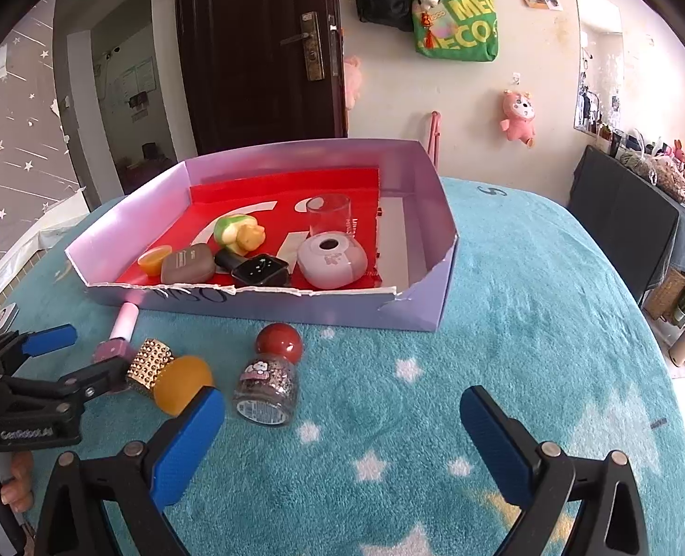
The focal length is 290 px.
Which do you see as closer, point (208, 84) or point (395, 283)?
point (395, 283)

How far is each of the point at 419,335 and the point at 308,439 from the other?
0.090 metres

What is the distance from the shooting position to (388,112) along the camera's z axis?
42.44 inches

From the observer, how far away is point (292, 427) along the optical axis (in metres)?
0.127

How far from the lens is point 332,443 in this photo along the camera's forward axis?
12.0 centimetres

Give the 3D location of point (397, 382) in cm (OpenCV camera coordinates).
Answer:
(3.0, 5.6, 14.5)

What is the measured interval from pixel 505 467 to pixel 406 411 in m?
0.074

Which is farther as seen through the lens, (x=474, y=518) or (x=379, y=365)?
(x=379, y=365)

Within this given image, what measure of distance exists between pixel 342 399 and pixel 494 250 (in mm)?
194

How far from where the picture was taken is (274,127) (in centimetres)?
97.0

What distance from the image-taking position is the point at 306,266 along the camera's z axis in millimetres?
195

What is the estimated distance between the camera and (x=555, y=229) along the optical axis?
0.273m

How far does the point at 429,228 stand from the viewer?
220 millimetres

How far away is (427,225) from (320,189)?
157mm

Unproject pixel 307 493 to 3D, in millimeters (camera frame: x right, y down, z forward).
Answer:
(-16, 95, 100)

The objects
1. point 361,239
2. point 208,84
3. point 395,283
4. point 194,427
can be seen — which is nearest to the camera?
point 194,427

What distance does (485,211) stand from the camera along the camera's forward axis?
11.80 inches
